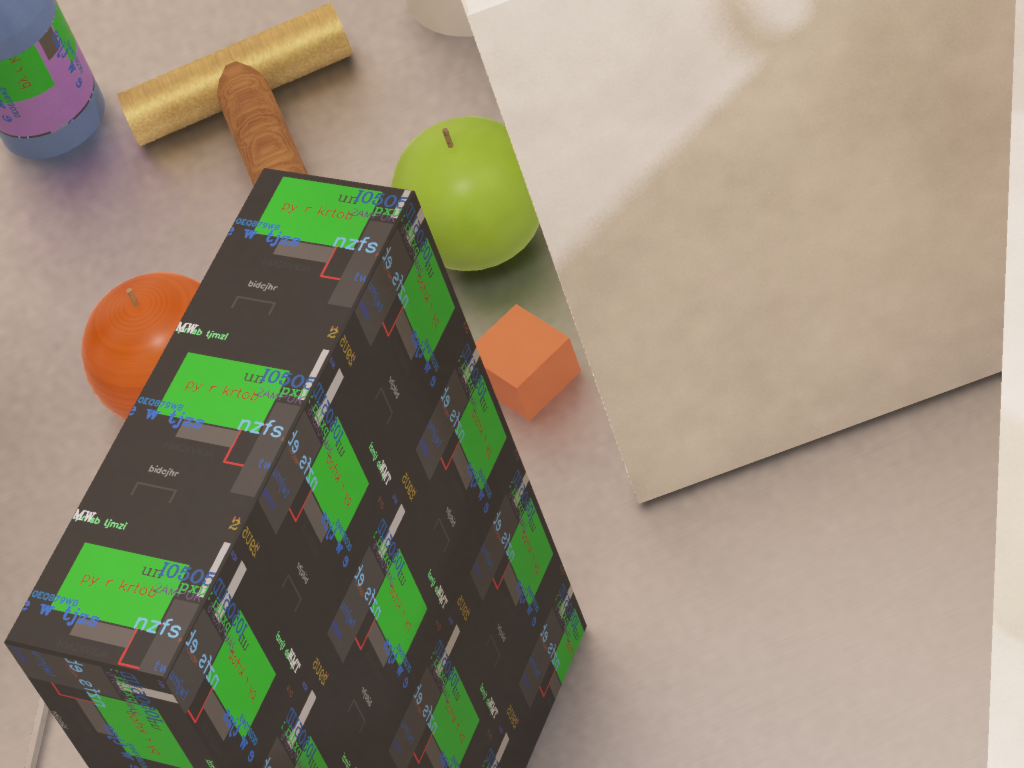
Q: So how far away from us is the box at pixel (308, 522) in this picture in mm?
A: Approximately 954 millimetres.
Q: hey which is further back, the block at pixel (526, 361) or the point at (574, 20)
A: The block at pixel (526, 361).
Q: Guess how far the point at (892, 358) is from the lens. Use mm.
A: Approximately 1189 millimetres.
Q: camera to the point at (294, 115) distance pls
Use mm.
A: Approximately 1405 millimetres.
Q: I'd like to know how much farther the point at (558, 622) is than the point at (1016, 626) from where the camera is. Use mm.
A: Approximately 358 millimetres.
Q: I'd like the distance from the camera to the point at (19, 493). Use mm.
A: Approximately 1301 millimetres.
